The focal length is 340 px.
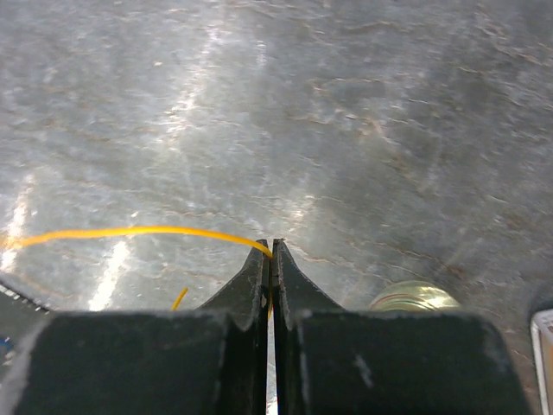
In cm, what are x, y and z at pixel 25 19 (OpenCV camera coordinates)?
(-13.6, -10.3, 18.3)

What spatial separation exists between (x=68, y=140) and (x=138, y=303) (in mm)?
125

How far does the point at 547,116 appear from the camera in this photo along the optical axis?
0.539 ft

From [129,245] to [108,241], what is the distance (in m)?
0.015

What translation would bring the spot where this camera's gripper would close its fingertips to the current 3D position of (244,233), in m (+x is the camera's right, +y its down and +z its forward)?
(-0.017, -0.002, 0.066)

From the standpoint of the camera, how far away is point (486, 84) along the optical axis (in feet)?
0.534

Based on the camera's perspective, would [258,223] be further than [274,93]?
Yes

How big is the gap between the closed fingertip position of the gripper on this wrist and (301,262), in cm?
7.3

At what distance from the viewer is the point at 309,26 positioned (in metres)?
0.164

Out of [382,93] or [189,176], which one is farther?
[189,176]

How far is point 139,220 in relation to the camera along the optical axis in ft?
0.733

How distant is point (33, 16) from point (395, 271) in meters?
0.252

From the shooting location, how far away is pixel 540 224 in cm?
18.6

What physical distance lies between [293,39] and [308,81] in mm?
21

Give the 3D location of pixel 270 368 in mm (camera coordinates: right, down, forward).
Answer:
(-1, 34, 70)

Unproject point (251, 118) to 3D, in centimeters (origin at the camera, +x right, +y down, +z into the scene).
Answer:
(-1.3, -4.9, 18.6)

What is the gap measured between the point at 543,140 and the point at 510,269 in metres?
0.077

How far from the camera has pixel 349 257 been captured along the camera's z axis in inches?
8.31

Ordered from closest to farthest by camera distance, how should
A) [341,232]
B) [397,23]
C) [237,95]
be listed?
[397,23], [237,95], [341,232]

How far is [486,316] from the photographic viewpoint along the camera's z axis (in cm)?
21.4

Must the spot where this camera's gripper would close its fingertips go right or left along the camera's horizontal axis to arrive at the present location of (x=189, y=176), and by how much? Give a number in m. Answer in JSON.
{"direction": "left", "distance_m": 0.050}

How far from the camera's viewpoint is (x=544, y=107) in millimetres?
163

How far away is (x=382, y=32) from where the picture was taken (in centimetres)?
16.1

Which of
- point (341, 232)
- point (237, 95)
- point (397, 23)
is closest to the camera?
point (397, 23)

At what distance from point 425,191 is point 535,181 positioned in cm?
5.5

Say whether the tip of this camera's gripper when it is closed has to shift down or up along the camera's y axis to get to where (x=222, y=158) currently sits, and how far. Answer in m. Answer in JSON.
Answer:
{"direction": "up", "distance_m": 0.047}

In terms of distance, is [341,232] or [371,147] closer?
[371,147]
